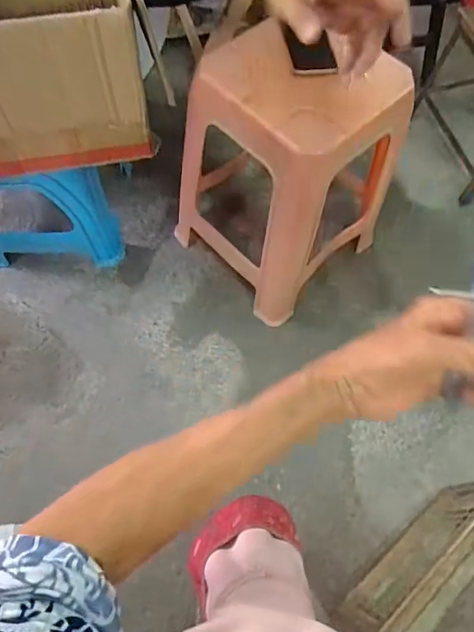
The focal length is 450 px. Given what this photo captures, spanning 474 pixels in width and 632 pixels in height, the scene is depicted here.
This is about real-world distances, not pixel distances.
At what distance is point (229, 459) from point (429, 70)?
5.108 feet

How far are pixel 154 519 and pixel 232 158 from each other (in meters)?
0.97

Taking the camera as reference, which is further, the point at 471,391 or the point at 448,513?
the point at 448,513

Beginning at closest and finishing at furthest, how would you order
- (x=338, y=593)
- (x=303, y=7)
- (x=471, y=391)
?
(x=471, y=391), (x=303, y=7), (x=338, y=593)

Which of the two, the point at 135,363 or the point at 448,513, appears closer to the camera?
the point at 448,513

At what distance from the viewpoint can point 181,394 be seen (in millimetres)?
1039

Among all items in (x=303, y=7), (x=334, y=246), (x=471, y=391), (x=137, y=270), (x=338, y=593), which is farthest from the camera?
(x=137, y=270)

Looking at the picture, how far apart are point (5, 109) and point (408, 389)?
683 millimetres

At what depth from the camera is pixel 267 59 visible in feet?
2.47

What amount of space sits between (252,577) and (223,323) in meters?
0.93

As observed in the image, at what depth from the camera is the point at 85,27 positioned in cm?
59.1

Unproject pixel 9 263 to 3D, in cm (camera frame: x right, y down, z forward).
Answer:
(-55.6, -12.7, 110.1)

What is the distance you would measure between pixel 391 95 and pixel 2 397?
972mm

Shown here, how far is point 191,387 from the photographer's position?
1.05m

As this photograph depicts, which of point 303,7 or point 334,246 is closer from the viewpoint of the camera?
point 303,7

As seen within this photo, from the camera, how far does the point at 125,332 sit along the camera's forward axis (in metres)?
1.03

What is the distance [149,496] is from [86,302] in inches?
35.82

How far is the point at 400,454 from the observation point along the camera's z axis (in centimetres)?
97.0

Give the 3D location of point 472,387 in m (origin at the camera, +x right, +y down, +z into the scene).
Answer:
(0.148, 0.045, 0.283)

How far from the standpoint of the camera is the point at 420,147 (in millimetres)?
1353

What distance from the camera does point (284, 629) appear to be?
0.23 meters

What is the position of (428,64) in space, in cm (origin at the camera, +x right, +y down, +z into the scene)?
(59.6, -78.3, 140.4)

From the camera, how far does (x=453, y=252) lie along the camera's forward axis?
56.08 inches
